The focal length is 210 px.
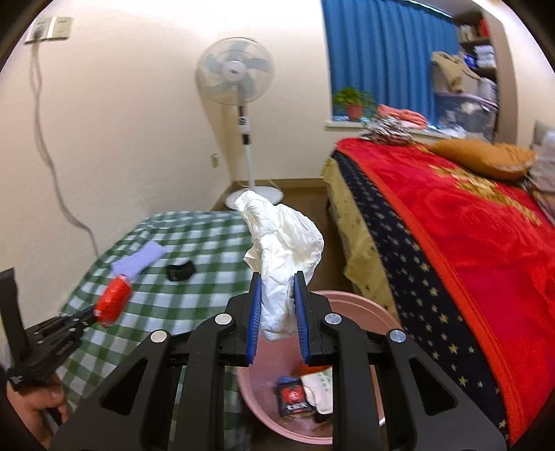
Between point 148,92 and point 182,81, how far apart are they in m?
0.30

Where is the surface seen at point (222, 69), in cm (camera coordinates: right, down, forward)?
(-29.6, -86.8, 90.1)

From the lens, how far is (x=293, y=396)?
323mm

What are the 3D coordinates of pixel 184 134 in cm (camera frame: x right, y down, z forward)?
(-46.2, -46.5, 91.7)

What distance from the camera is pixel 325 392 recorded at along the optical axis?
0.32 m

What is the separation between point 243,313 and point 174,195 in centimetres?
92.9

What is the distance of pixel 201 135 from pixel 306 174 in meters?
0.83

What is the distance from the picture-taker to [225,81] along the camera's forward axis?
0.96m

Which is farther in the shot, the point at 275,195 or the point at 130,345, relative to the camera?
the point at 275,195

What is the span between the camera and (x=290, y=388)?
341 mm

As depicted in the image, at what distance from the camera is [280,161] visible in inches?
60.61

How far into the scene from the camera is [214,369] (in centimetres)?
5.3

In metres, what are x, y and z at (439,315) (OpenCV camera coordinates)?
(0.189, 0.101, 0.178)

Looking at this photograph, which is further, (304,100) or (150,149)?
(304,100)

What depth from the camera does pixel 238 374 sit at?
0.761ft

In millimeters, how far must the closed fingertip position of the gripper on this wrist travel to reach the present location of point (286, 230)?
36

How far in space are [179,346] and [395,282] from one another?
332 mm

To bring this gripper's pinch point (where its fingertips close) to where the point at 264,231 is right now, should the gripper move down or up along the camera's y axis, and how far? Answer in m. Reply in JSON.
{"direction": "up", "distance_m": 0.034}

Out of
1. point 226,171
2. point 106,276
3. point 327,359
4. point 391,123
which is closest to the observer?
point 327,359

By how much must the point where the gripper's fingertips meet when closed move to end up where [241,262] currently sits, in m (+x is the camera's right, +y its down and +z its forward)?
(-0.073, 0.032, 0.292)

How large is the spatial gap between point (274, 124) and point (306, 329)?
1.53 meters

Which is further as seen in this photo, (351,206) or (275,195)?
(275,195)

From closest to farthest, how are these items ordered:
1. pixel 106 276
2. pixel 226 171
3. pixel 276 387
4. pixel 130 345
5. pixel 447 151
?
pixel 130 345, pixel 276 387, pixel 106 276, pixel 447 151, pixel 226 171

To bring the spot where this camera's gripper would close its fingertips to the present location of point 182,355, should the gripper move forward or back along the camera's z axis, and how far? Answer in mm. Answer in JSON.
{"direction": "back", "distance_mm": 68}

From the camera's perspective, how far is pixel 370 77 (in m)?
1.59

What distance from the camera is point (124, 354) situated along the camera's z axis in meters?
0.24

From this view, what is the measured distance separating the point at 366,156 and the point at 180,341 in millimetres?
695
